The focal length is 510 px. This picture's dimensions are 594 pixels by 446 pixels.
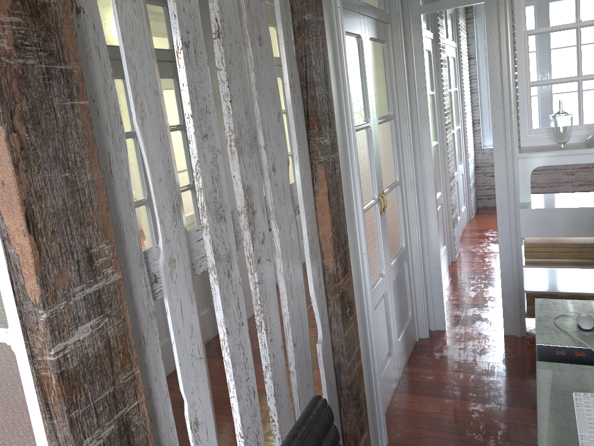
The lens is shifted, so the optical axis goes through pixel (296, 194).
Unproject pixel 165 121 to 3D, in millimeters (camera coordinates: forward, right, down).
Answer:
(1198, -306, -169)

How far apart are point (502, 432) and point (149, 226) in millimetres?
2345

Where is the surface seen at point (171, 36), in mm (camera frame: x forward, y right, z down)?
(3631, -884, -1115)

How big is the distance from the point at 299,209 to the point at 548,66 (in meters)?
2.33

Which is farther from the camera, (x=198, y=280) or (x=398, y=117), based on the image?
(x=198, y=280)

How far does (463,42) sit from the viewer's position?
20.5 feet

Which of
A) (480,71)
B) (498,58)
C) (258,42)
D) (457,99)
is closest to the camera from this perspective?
(258,42)

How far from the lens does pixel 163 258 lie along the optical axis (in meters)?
1.17

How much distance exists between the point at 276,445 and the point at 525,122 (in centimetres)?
270

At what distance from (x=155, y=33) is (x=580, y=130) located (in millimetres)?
3633

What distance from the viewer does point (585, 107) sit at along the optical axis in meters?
3.28

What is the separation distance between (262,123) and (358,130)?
1.01 meters

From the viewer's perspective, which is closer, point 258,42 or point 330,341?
point 258,42

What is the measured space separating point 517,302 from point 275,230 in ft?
7.55

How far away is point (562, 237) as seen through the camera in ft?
10.4

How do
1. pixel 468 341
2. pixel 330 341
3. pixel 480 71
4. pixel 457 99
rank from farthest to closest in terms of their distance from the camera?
pixel 480 71 > pixel 457 99 > pixel 468 341 > pixel 330 341

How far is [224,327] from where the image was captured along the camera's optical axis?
1.39 meters

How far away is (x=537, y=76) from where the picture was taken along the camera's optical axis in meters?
3.36

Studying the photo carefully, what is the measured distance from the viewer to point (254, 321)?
4158 millimetres

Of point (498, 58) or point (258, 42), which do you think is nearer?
point (258, 42)

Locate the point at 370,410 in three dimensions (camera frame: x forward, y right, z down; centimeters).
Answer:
(237, 34, 100)

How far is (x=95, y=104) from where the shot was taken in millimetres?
1003

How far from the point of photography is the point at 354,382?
2.18m
